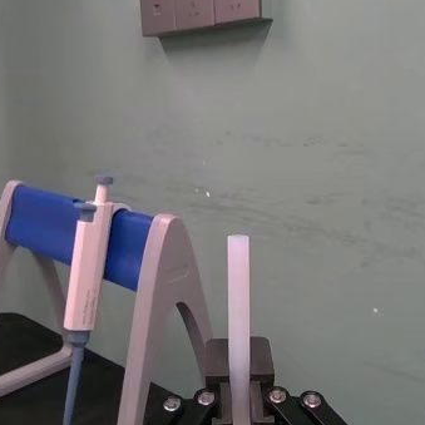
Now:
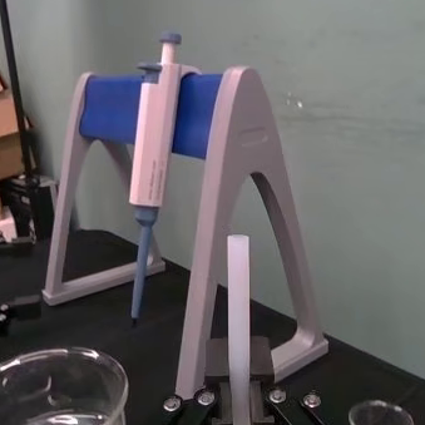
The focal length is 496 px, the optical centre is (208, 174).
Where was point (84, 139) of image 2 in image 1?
[9, 245]
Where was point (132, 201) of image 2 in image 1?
[66, 326]
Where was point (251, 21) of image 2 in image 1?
[164, 115]
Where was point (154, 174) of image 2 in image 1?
[88, 302]
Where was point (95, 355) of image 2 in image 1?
out of view
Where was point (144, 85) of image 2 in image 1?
[80, 223]
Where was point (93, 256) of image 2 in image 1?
[8, 346]
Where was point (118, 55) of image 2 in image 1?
[29, 125]
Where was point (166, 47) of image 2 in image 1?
[99, 188]
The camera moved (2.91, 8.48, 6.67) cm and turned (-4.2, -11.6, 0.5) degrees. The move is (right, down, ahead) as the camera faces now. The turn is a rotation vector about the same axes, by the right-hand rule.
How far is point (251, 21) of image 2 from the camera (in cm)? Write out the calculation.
Match in image 1: (164, 115)
Lens distortion: small
With the camera's turn undone = (164, 115) rotated by (4.2, 11.6, -0.5) degrees = (264, 77)
Shift in y = 77 − 21 = 56 px
Pixels from centre = 77 − 174 = -97 px
Depth = (focal length × move down − pixels from centre × move ahead) / shift = (496 × 8.48 − (-97) × 6.67) / 56 = (4206.08 − (-646.99)) / 56 = 4853.07 / 56 = 86.7 cm
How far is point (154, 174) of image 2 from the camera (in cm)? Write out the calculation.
Match in image 1: (88, 302)
Lens distortion: small
With the camera's turn undone = (88, 302) rotated by (4.2, 11.6, -0.5) degrees = (193, 261)
Shift in y = 261 − 174 = 87 px
Pixels from centre = 261 − 174 = 87 px
Depth = (focal length × move down − pixels from centre × move ahead) / shift = (496 × 8.48 − 87 × 6.67) / 87 = (4206.08 − 580.29) / 87 = 3625.79 / 87 = 41.7 cm
